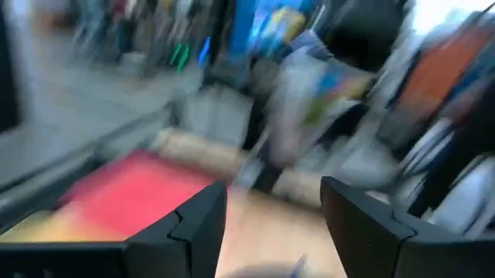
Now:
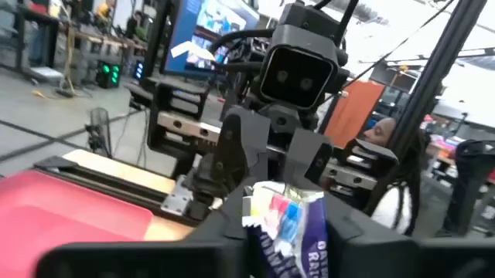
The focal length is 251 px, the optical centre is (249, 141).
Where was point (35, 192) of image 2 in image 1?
[137, 172]
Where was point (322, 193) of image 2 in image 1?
moved
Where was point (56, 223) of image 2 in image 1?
[154, 196]
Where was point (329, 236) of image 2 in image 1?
on the gripper
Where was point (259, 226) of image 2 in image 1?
moved
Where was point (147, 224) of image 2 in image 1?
hidden
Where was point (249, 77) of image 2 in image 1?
hidden
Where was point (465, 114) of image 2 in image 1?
out of view
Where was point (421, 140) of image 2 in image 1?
out of view
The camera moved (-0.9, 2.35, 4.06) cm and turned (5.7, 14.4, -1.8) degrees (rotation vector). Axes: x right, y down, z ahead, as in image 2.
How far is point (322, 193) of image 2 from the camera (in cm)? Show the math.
Match in image 1: it moved, so can't triangulate
Depth ≈ 8.5 cm
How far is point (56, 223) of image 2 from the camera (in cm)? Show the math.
Match in image 1: (154, 196)
Lens distortion: small
Without the rotation = (154, 196) rotated by (-5.7, -14.4, 1.8) degrees = (65, 229)
Shift in x = 65 - 56 = 9 px, too small to triangulate
Depth ≈ 44.9 cm
